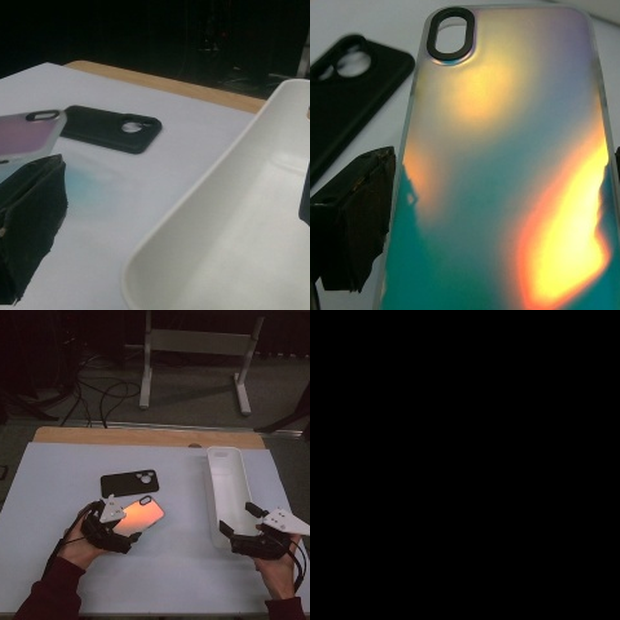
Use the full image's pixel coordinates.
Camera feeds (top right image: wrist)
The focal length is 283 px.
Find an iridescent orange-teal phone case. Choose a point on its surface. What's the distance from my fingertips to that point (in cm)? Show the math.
Where the fingertips would meet: at (501, 173), depth ≈ 11.4 cm
Iridescent orange-teal phone case: at (501, 160), depth ≈ 8.4 cm
Ahead = object depth − fingertip depth = 8.4 − 11.4 = -3.0 cm
Right of the fingertips ≈ -0.2 cm
Down from the fingertips ≈ -0.6 cm
Distance = √(ahead² + right² + down²) = √((-3.0)² + (-0.2)² + (-0.6)²) = 3.1 cm
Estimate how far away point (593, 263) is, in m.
0.073
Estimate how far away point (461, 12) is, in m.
0.111
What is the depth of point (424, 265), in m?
0.076
